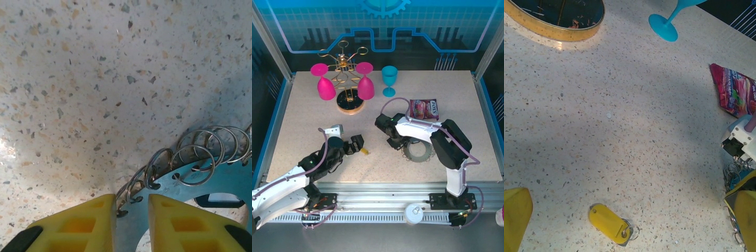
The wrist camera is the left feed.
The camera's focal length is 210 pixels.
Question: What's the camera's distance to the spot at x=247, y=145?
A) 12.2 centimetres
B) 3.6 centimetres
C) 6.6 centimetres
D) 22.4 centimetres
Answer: A

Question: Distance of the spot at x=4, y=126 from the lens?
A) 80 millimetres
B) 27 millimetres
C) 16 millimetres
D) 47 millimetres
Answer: A

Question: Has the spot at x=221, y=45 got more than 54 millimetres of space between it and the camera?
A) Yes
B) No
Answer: A

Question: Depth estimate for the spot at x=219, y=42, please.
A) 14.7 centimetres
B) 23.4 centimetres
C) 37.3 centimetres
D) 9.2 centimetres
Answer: D

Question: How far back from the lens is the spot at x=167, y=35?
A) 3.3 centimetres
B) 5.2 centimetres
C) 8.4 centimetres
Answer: C

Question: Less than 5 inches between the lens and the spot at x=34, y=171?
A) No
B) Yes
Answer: B

